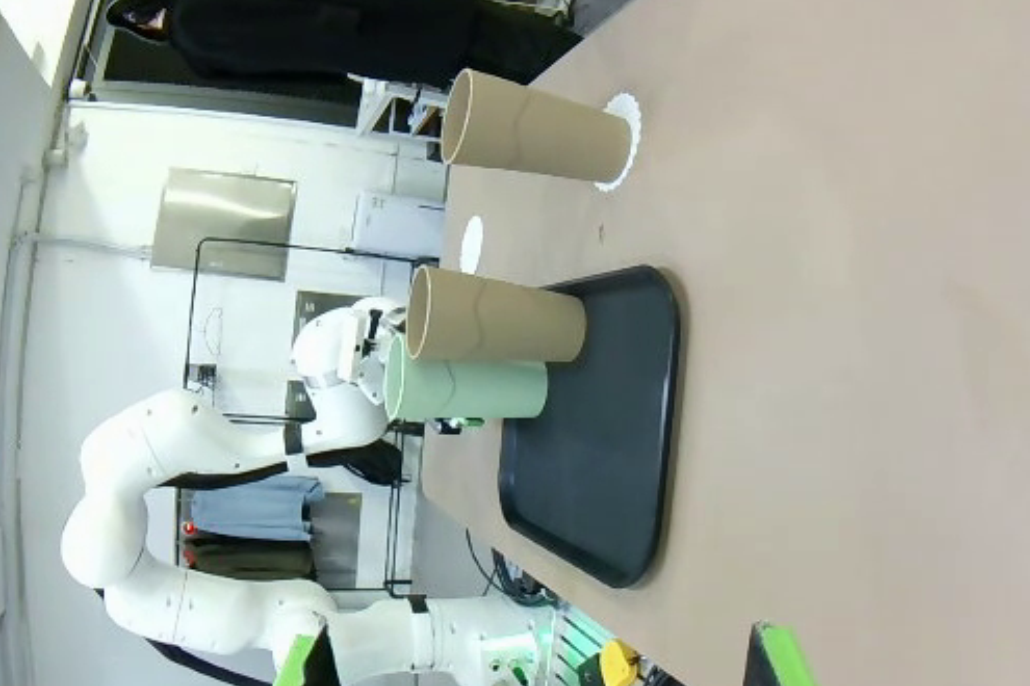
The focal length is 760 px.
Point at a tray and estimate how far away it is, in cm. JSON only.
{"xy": [585, 464], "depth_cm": 69.5}
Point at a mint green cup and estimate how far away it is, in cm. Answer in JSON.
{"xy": [423, 391], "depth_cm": 73.6}
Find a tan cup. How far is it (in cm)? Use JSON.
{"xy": [502, 125], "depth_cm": 59.4}
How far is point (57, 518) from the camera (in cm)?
379.7
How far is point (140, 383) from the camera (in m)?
3.940
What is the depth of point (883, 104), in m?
0.370
